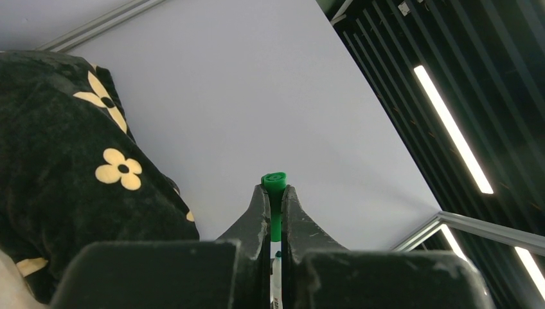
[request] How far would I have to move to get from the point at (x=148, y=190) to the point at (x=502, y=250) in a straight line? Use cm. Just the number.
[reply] 353.9
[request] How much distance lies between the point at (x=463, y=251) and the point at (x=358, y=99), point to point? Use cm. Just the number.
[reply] 350.8
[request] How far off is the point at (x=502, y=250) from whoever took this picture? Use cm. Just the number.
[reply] 283.4
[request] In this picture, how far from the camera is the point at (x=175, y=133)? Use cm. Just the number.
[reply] 81.1
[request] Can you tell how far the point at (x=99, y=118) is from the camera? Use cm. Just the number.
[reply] 62.2
